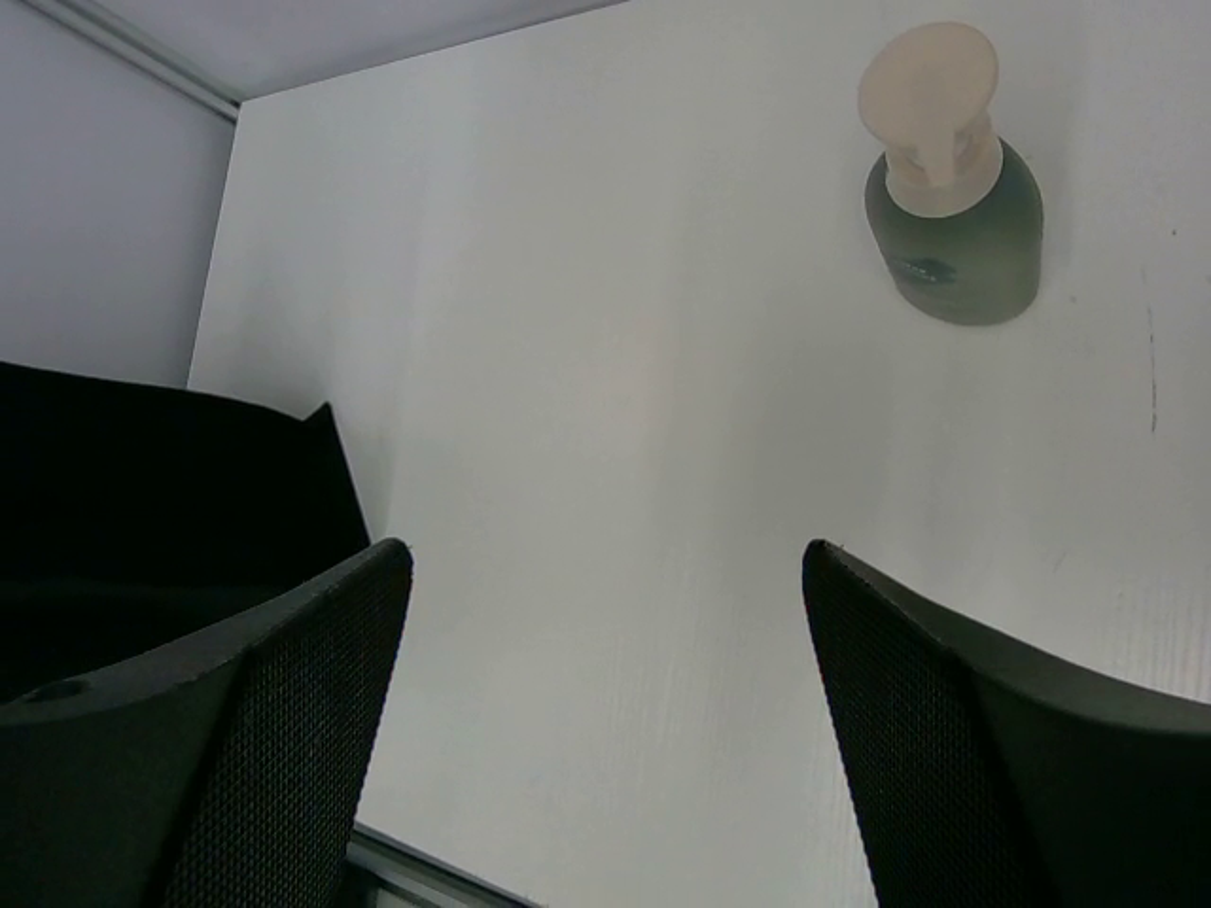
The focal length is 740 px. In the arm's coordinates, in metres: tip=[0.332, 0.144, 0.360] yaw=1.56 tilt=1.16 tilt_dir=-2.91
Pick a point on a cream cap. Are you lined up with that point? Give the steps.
Cream cap: pixel (928, 89)
Where the gripper would land, going straight down: (895, 585)
Gap right in the picture ≈ 0.060 m
Gap up in the picture ≈ 0.172 m
Picture right, in the arm's axes = (cos(yaw), sin(yaw)) = (cos(1.56), sin(1.56)) = (0.011, 1.000)
Picture up, in the arm's axes = (-sin(yaw), cos(yaw)) = (-1.000, 0.011)
Move = gap right × picture right + gap up × picture up = 0.060 × (0.011, 1.000) + 0.172 × (-1.000, 0.011) = (-0.171, 0.062) m
Goal = tip + move = (0.332, 0.144) + (-0.171, 0.062) = (0.161, 0.206) m
Length of the move = √((-0.171)² + 0.062²) = 0.182 m
Lined up (within 0.02 m)? 0.182 ≥ 0.02, so no
